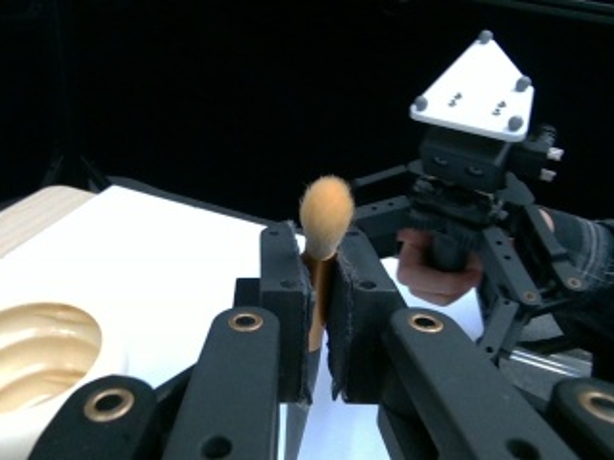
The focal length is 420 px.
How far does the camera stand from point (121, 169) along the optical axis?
1.472 meters

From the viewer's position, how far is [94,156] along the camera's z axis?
1.472m

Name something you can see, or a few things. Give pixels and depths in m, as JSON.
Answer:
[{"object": "brush", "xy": [323, 252], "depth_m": 0.087}]

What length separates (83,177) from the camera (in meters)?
1.521

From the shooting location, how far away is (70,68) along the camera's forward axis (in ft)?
4.308

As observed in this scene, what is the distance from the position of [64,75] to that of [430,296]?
1456 mm

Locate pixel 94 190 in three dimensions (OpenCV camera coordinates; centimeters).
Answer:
(-82.6, -15.3, 155.4)

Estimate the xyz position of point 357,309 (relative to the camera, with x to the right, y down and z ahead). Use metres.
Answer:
(0.010, 0.016, 0.083)

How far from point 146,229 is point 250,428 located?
48.8 cm

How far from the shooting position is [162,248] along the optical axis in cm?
47.3

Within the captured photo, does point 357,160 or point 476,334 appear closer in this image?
point 476,334

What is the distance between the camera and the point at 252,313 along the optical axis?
0.247 feet

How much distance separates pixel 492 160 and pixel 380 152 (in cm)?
99.9

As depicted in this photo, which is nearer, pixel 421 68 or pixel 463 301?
pixel 463 301

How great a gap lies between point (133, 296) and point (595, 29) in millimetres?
1110

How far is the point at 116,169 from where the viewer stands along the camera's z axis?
1.478 meters

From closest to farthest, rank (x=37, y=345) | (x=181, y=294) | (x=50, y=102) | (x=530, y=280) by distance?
(x=530, y=280), (x=37, y=345), (x=181, y=294), (x=50, y=102)

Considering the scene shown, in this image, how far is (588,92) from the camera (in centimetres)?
102.5
